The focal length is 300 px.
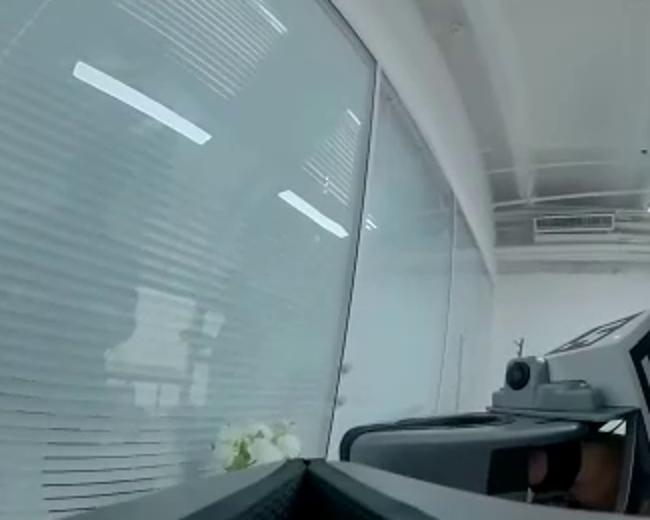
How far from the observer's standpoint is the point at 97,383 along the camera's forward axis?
35.4 cm

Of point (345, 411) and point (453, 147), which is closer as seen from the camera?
point (345, 411)

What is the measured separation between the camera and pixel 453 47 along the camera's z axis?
77.72 inches

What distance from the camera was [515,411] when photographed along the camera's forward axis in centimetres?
16.0

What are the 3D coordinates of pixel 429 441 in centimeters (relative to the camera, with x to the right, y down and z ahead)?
(4.6, 7.6, 11.3)

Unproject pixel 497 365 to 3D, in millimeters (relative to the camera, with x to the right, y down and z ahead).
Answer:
(1883, 1079, 2920)

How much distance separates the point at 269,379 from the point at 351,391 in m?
0.324

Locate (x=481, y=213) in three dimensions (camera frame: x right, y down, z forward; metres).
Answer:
(1.412, -0.454, 2.636)

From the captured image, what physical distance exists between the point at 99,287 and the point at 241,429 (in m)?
0.315

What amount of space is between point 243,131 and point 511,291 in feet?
11.748

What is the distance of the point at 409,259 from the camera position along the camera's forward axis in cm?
124.3

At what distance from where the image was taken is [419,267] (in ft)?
4.385

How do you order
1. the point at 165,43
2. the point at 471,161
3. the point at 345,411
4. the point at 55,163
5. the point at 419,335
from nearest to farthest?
the point at 55,163 < the point at 165,43 < the point at 345,411 < the point at 419,335 < the point at 471,161

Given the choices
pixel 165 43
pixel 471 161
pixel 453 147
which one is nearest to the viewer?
pixel 165 43

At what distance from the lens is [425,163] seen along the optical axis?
5.013ft

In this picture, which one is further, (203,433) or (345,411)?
(345,411)

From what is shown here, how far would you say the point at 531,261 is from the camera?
125.61 inches

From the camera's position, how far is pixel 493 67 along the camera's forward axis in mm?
2006

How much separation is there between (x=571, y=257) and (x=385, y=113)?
2.967m

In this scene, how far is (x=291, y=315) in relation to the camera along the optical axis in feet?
2.281

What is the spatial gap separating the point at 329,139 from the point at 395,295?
1.956ft

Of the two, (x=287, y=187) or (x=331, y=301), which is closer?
(x=287, y=187)

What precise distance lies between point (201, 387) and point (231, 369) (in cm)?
7.2
